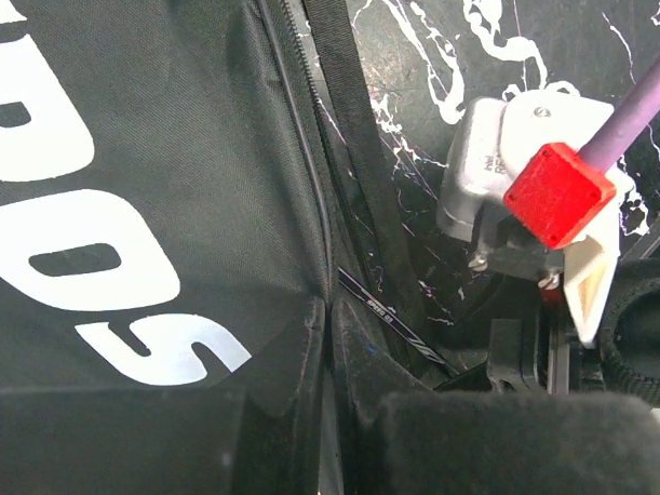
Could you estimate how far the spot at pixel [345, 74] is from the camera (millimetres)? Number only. 213
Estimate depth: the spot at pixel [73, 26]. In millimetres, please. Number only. 164
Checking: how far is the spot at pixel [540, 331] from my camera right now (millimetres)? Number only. 158
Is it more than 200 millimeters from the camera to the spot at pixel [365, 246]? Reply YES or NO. YES
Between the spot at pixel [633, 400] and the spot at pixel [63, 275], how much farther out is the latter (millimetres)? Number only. 155
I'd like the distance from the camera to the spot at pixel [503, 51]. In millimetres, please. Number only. 239
